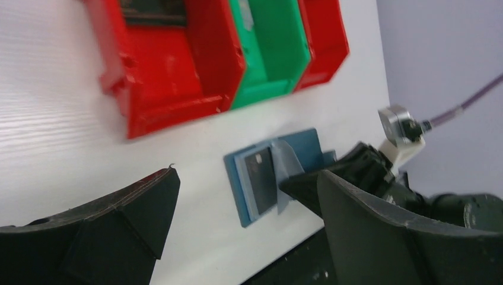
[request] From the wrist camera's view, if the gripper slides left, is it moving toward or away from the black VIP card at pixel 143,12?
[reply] Toward.
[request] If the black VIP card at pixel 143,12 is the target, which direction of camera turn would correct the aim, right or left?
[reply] Left.
